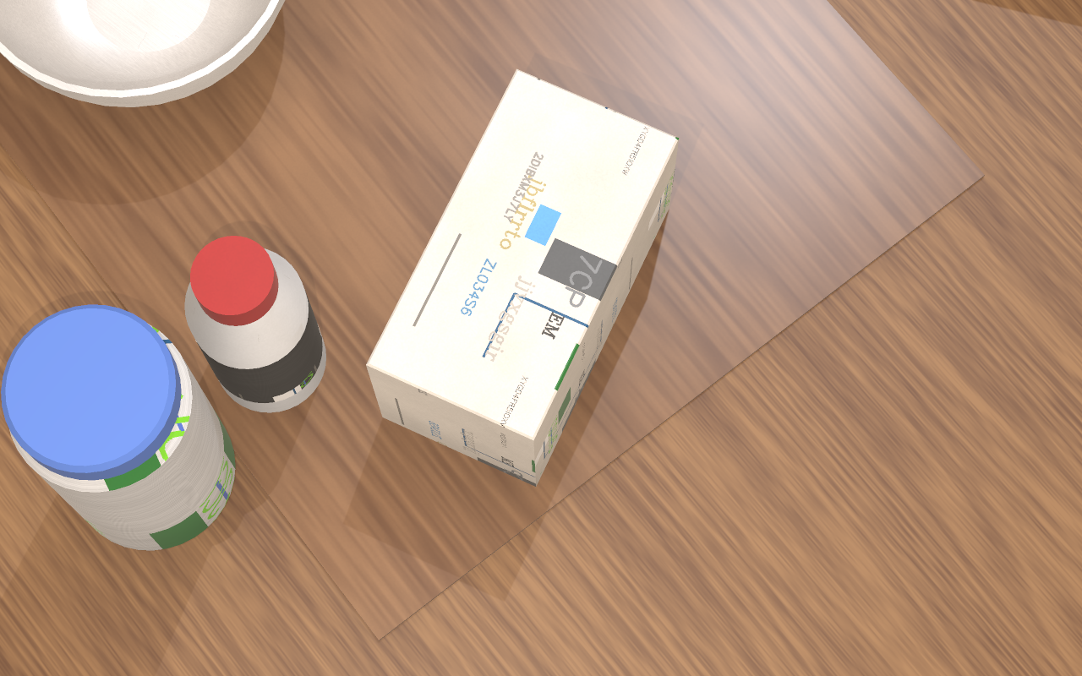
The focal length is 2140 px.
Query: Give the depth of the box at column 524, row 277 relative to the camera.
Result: roughly 79.4 centimeters
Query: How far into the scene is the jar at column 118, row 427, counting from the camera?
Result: roughly 72.5 centimeters
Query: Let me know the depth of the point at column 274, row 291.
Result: roughly 76.9 centimeters
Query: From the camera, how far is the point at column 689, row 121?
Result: roughly 89.5 centimeters
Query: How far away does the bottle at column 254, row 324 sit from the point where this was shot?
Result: roughly 77.6 centimeters
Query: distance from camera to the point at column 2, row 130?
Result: roughly 89.6 centimeters
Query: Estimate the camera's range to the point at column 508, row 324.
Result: roughly 78.9 centimeters
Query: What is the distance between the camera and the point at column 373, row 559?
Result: roughly 84.2 centimeters
